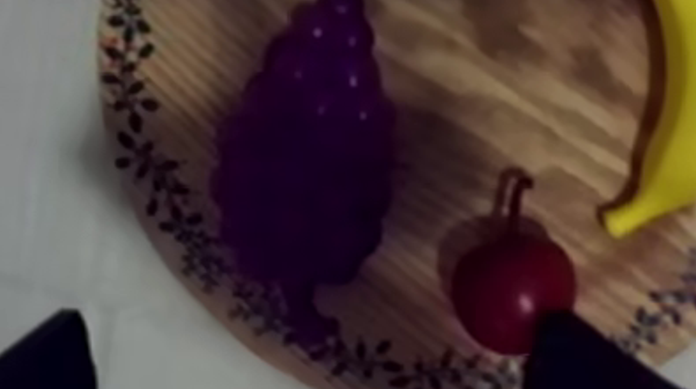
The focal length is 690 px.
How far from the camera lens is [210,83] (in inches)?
10.29

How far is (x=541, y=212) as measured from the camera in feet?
0.852

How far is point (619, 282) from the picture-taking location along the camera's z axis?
259mm

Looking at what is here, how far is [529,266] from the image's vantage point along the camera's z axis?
234mm

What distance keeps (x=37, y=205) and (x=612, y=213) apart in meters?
0.245

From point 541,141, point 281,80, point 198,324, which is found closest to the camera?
point 281,80

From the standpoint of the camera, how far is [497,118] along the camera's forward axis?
0.255m

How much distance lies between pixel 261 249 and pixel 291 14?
89mm

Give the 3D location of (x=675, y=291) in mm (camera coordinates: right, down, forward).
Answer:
(134, 40, 255)

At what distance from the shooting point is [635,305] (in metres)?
0.259

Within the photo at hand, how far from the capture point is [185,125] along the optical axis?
26.5cm

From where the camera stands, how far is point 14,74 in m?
0.277

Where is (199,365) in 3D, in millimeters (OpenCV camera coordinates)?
(-66, 76, 294)

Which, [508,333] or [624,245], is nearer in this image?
[508,333]

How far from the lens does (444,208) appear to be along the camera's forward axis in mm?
264

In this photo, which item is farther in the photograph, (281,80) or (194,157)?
(194,157)

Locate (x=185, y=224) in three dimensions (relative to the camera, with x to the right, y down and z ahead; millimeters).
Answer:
(-65, 12, 270)

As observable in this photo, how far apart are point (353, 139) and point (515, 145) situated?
2.69 inches

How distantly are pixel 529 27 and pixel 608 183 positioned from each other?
0.068 metres

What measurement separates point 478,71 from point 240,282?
0.410ft

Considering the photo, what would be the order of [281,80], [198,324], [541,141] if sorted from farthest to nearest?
[198,324]
[541,141]
[281,80]

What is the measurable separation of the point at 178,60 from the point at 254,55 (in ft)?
0.100

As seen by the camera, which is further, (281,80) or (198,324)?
(198,324)
